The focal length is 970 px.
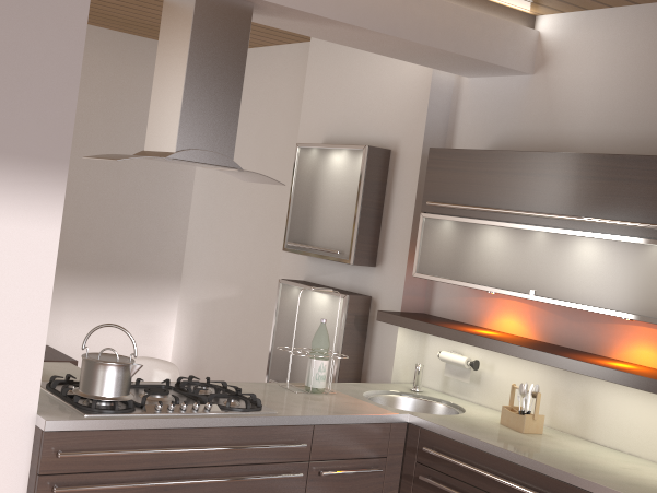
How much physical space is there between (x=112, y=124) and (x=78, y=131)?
246 millimetres

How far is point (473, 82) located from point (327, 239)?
1080mm

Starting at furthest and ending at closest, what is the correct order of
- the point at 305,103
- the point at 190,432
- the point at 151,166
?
the point at 151,166 → the point at 305,103 → the point at 190,432

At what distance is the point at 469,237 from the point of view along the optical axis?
4.24 meters

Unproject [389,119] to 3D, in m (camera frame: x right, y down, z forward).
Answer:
(0.31, -0.65, 4.95)

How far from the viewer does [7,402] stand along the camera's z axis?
3091 millimetres

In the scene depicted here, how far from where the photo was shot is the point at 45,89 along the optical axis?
3.05 meters

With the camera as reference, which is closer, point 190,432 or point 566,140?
point 190,432

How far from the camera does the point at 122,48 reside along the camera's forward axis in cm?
633

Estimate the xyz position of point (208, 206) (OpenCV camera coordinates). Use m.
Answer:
(-0.82, -0.28, 6.58)

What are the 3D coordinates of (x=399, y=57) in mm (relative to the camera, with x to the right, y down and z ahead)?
(321, -858, 4398)

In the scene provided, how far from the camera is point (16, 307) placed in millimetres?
3077

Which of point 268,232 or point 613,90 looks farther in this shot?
point 268,232

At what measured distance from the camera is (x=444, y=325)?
4397 millimetres

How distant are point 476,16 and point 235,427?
2.01 meters

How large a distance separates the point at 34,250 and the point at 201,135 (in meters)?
0.77

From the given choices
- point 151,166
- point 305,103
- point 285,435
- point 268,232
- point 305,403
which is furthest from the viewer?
point 151,166

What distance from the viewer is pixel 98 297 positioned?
6.42 m

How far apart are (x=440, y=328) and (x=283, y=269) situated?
57.4 inches

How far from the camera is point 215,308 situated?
639cm

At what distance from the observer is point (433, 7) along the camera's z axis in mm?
4024

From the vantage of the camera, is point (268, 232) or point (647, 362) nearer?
point (647, 362)

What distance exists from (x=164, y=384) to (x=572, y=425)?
1695 millimetres
